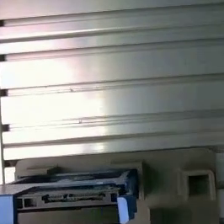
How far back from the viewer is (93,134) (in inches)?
14.72

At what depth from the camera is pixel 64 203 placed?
0.709 feet

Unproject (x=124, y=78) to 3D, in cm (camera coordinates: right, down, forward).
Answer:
(1.4, -3.8, 37.4)

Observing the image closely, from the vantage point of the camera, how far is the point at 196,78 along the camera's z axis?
1.198ft

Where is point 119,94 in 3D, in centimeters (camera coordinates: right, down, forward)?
(1.0, -1.9, 37.3)

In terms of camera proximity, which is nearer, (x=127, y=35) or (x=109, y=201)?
(x=109, y=201)

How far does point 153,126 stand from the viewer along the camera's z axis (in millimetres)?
367

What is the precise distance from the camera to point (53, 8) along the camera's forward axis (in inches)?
15.26

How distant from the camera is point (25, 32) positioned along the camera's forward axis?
1.277 feet

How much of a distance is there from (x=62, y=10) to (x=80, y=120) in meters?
0.127

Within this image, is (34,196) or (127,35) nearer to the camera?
(34,196)

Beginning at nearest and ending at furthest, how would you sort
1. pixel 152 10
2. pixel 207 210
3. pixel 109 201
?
pixel 109 201, pixel 207 210, pixel 152 10

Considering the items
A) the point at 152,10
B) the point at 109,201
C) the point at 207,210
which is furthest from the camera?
the point at 152,10

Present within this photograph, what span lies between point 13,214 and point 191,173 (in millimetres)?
171

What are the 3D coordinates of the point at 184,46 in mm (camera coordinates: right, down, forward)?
(82, -73, 368)

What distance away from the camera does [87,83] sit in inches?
14.91

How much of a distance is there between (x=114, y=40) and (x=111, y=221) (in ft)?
0.736

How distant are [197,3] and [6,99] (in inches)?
9.49

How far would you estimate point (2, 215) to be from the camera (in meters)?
0.216

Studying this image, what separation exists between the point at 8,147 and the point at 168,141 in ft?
0.591

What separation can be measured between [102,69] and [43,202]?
0.194 m

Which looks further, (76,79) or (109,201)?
(76,79)

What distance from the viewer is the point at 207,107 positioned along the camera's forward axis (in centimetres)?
36.2
